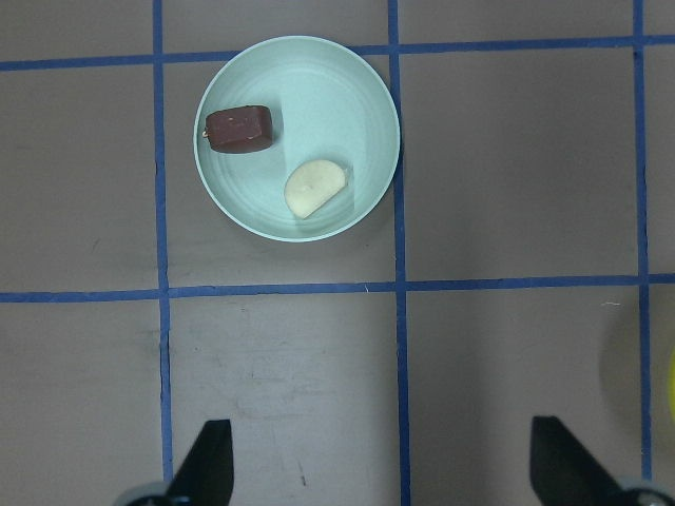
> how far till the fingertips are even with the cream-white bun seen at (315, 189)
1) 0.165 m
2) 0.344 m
2
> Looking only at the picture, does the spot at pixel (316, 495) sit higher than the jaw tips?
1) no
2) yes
1
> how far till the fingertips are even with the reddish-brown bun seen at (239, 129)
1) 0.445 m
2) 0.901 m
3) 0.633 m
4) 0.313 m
4
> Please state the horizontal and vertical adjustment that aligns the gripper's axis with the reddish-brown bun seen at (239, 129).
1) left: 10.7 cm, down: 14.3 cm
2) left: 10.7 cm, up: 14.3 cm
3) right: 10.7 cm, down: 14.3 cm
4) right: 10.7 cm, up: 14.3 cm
2
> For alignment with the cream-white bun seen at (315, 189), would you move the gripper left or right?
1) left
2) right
1
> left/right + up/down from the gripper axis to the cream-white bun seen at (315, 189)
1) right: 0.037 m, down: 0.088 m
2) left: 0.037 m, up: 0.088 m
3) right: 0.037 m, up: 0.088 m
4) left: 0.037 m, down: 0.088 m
2
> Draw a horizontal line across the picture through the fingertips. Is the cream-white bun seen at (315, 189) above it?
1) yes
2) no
1
